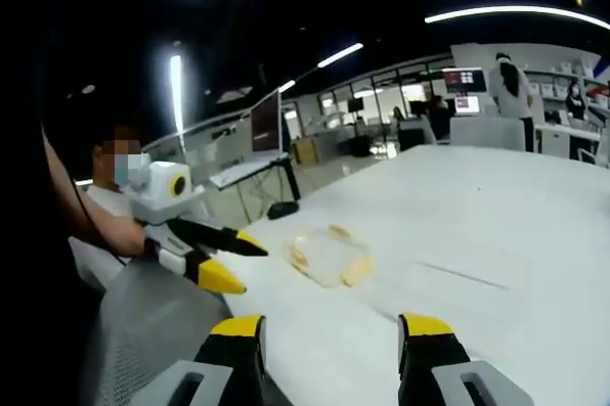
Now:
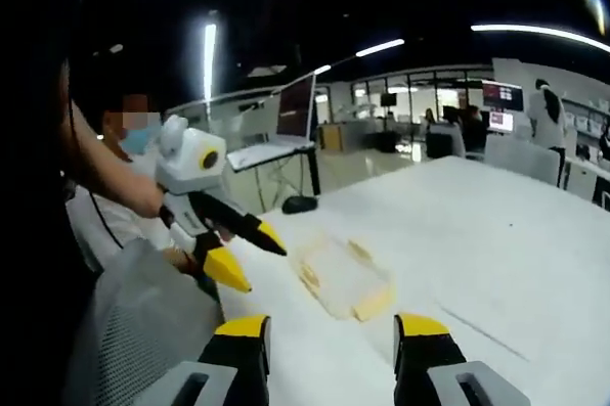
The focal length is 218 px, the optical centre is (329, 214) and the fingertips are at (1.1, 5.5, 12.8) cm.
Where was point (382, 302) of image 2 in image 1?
[367, 268]
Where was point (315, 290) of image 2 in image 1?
[306, 270]
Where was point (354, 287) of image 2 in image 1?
[340, 262]
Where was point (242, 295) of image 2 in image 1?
[238, 295]
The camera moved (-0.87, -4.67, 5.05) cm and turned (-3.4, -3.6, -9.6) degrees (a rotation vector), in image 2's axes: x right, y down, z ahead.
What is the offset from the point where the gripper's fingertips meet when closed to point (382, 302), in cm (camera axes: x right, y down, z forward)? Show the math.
In image 1: (367, 268)
Lens distortion: too large to triangulate
Depth by eye ≈ 27.8 cm
Right of the camera ≈ 7.3 cm
Down from the camera ≈ 12.2 cm
From the fingertips = (right, down, depth) - fingertips = (7.3, 12.2, 27.8) - (1.1, 5.5, 12.8) = (6.2, 6.7, 15.0) cm
Between the fingers? no
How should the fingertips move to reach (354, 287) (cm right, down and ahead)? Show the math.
In image 1: (340, 262)
Lens distortion: too large to triangulate
Depth by eye ≈ 31.1 cm
Right of the camera ≈ 3.7 cm
Down from the camera ≈ 11.0 cm
From the fingertips = (right, down, depth) - fingertips = (3.7, 11.0, 31.1) - (1.1, 5.5, 12.8) = (2.6, 5.5, 18.3) cm
Between the fingers? no
